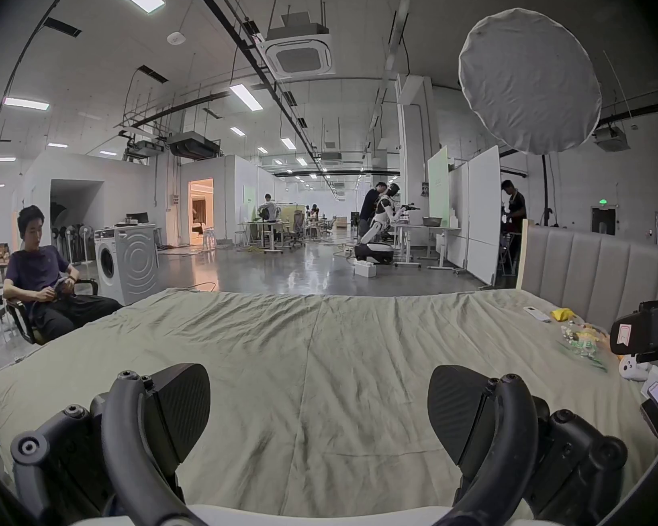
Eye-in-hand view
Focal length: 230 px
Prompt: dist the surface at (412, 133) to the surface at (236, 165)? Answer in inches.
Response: About 207.7 in.

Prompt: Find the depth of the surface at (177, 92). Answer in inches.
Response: I'd say 149.0 in.

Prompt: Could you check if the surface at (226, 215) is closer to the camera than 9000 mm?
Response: yes

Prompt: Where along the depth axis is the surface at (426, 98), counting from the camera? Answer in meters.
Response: 5.027 m.

